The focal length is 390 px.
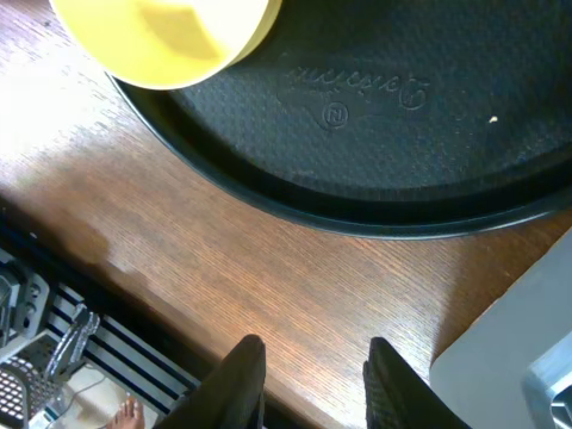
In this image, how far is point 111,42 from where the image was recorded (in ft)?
0.656

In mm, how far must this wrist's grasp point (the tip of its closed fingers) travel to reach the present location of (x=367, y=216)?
129

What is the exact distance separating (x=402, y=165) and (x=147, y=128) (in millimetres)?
148

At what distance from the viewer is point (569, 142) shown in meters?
0.176

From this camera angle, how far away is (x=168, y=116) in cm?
23.6

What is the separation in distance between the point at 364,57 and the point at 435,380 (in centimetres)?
18.8

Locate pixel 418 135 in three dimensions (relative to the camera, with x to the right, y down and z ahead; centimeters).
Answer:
(7.0, -4.2, 19.8)

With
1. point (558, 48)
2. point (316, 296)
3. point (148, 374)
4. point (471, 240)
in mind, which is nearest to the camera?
point (558, 48)

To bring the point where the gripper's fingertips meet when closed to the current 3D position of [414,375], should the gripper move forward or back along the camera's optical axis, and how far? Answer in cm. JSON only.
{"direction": "back", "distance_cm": 2.4}

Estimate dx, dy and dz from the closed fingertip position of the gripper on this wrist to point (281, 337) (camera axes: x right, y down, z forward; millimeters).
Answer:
(-9, 53, 180)

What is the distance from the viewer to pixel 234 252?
0.869 feet

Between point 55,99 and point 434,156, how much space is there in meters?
0.252

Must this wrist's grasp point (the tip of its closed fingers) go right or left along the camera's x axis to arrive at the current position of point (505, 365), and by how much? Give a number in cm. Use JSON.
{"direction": "right", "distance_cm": 9.6}

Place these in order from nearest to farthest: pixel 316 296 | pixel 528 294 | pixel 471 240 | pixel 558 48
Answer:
pixel 558 48 → pixel 528 294 → pixel 471 240 → pixel 316 296

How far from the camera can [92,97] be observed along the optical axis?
0.263m

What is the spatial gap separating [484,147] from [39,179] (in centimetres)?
30.7

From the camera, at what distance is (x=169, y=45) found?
219 mm

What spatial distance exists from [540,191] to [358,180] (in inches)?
3.58

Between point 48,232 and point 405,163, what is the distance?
279mm

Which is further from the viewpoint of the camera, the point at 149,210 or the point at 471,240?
the point at 149,210

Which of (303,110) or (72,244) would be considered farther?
(72,244)

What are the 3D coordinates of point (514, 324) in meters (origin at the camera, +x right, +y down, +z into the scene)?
(0.115, 0.056, 0.186)

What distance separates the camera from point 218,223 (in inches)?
10.31

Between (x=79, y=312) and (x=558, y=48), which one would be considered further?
(x=79, y=312)

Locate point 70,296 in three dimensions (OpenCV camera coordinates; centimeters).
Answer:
(-16.4, 6.2, 30.6)

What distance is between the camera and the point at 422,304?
23.1cm

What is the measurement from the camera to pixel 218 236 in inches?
10.43
